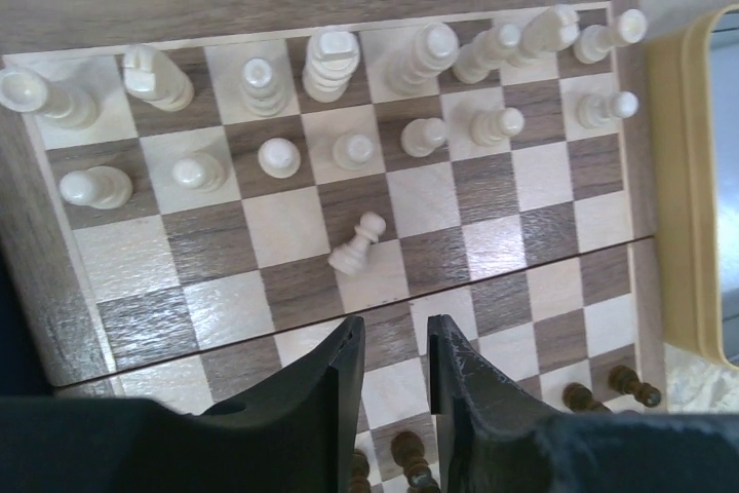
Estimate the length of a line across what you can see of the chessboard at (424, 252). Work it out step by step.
Actual span: about 26.0 cm
Edge pixels: (78, 284), (640, 233)
Apparent span = sqrt((640 - 78)^2 + (284 - 233)^2) = 564 px
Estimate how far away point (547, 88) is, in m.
0.210
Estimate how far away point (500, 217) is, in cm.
21.3
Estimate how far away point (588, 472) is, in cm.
3.0
